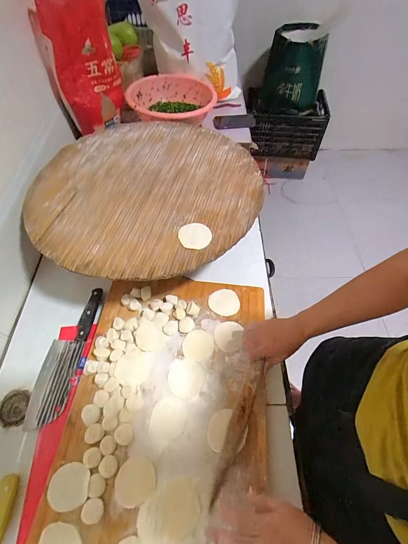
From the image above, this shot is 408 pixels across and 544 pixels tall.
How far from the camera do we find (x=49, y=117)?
0.873m

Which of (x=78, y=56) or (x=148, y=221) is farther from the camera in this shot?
(x=78, y=56)

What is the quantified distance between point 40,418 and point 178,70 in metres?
1.171

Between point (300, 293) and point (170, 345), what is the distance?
0.991m

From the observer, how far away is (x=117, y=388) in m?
0.536

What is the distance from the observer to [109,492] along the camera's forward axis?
0.457 m

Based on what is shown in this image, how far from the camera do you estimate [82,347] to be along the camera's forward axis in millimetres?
604

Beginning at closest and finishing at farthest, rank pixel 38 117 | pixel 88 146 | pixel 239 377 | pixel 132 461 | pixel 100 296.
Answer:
pixel 132 461 → pixel 239 377 → pixel 100 296 → pixel 88 146 → pixel 38 117

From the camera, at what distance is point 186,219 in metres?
0.606

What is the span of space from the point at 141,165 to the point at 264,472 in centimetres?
70.7

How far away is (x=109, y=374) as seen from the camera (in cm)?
54.9

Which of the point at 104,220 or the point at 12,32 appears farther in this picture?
the point at 12,32

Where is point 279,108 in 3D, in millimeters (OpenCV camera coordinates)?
(487, -1055, 1772)

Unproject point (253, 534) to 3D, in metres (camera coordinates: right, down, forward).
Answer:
(0.067, 0.350, 0.367)

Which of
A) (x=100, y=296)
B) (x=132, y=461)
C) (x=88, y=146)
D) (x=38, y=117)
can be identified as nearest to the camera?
(x=132, y=461)

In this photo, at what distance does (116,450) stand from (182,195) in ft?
1.736

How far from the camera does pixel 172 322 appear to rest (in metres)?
0.613

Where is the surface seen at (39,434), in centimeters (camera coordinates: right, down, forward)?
(-30.9, 30.6, 51.8)

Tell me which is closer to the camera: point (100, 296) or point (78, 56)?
point (100, 296)

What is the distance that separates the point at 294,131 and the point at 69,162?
1477 mm

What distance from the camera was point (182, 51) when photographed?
3.247 ft

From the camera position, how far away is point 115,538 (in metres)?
0.430

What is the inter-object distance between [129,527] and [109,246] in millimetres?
476
